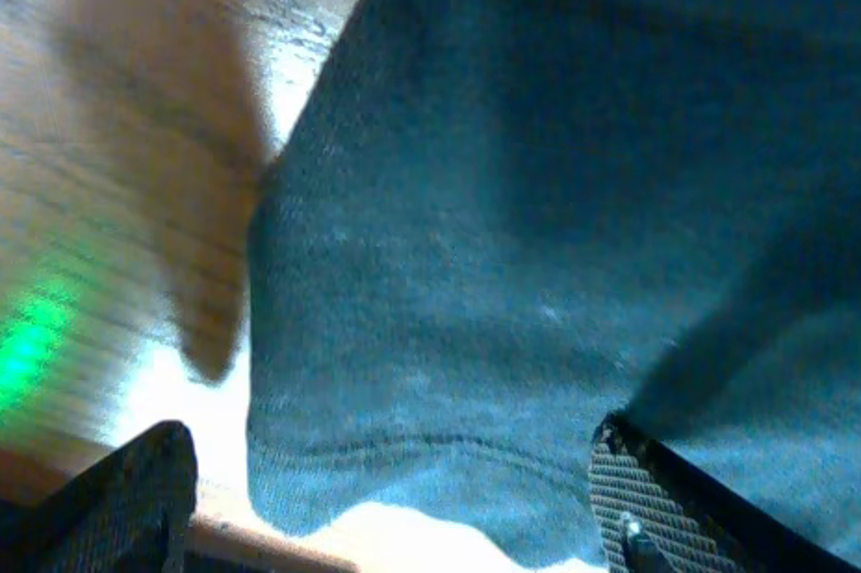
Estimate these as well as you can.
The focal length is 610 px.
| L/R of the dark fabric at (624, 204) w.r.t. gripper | right |
